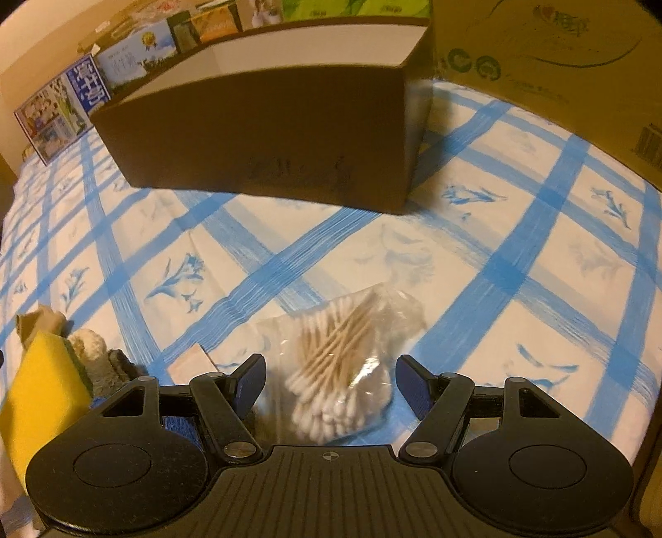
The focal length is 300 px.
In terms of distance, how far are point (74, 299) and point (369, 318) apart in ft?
0.96

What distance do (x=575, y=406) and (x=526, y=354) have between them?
49mm

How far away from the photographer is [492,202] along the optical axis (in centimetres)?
22.6

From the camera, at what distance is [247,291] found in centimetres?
21.1

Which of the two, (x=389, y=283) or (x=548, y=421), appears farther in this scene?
(x=389, y=283)

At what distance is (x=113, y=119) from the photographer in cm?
22.6

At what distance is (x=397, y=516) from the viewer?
3.9cm

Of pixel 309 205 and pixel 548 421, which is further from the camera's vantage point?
pixel 309 205

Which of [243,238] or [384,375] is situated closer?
[384,375]

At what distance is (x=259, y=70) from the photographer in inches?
6.19

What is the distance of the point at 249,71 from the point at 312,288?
152mm

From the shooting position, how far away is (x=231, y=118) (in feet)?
0.65

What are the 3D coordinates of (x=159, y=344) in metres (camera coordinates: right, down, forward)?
(-0.123, 0.042, 0.197)

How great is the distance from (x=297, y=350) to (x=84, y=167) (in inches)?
23.35

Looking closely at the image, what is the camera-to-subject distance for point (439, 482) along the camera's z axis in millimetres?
47

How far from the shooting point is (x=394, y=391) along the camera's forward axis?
0.16 meters

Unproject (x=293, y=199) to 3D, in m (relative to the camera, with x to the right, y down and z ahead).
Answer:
(-0.032, -0.074, 0.256)

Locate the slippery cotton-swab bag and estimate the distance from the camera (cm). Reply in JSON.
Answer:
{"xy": [339, 373], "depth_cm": 15.0}
